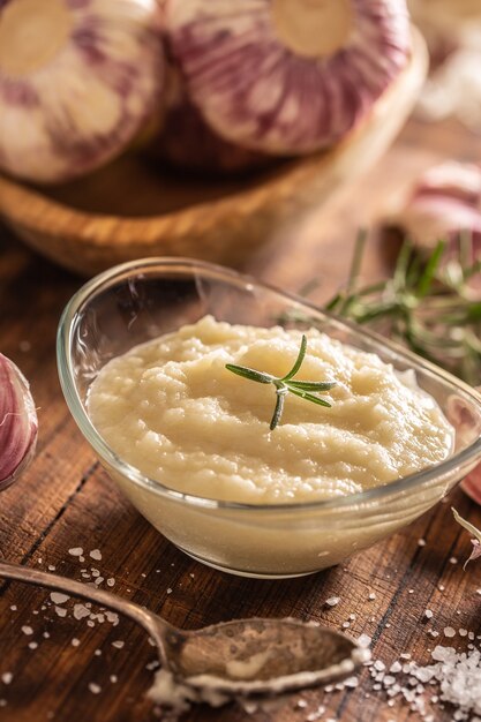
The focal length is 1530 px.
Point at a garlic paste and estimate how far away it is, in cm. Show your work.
Position in the image: (237, 413)
Edges: (88, 399), (451, 434)
Size in the image = sqrt((451 - 88)^2 + (434 - 399)^2) = 365 px
Actual size ≈ 7.9 cm
Depth = focal length * actual size / size in the image = 1530 * 7.9 / 365 = 33.1 cm
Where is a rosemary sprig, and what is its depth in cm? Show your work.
Position in the image: (287, 384)
Edges: (225, 367), (332, 388)
Size in the image = sqrt((332 - 225)^2 + (388 - 367)^2) = 109 px
Actual size ≈ 2.4 cm
Depth = focal length * actual size / size in the image = 1530 * 2.4 / 109 = 33.7 cm
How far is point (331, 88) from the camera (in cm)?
41.7
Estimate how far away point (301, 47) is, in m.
0.413
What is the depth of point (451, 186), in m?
0.471
